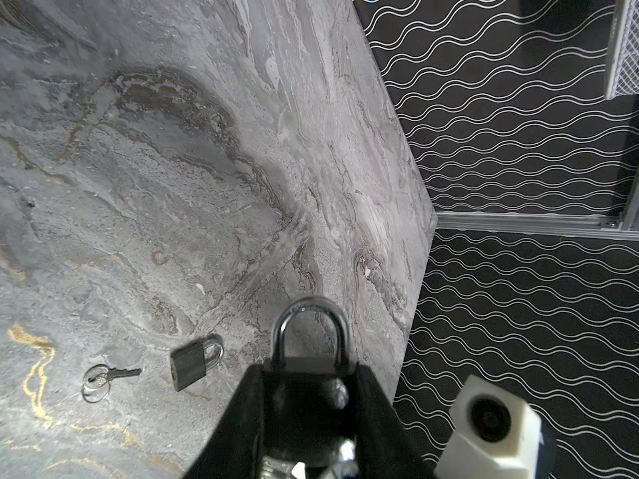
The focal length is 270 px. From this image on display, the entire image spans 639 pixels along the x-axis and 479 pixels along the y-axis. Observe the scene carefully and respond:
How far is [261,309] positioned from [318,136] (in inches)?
9.33

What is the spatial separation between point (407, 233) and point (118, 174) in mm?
590

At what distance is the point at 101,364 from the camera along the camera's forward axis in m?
0.21

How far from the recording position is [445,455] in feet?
0.54

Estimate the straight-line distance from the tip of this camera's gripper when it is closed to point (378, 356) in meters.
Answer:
0.54

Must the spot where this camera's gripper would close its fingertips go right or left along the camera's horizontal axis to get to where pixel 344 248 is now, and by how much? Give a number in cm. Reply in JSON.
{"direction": "right", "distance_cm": 4.6}

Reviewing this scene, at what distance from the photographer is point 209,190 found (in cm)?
26.5

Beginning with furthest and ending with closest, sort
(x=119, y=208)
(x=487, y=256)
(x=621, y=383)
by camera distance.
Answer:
(x=487, y=256), (x=621, y=383), (x=119, y=208)

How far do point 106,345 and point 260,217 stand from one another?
179mm

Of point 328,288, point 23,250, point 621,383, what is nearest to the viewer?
point 23,250

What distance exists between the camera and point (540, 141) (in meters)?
0.55

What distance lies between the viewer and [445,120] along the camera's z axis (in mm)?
590

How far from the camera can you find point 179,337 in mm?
258

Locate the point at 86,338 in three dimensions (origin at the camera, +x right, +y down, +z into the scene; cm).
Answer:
(-17.8, 7.1, 20.3)

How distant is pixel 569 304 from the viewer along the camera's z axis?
0.62 meters

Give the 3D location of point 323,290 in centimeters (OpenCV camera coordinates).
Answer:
(0.5, 7.3, 42.3)

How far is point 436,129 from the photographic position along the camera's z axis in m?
0.62

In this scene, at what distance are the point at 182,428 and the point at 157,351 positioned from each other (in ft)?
0.28

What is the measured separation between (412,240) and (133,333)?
2.001 feet

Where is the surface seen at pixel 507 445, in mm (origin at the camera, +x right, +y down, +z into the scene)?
(94, 97, 144)

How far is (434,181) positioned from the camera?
758 mm

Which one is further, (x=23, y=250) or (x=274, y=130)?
(x=274, y=130)

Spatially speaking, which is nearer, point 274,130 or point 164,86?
point 164,86

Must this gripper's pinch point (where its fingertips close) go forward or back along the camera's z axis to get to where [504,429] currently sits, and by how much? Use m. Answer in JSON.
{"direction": "forward", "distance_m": 0.053}

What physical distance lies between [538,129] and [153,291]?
69.8cm

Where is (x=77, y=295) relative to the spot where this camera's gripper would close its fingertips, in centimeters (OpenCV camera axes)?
(-17.6, -0.7, 10.0)

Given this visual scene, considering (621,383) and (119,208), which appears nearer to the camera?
(119,208)
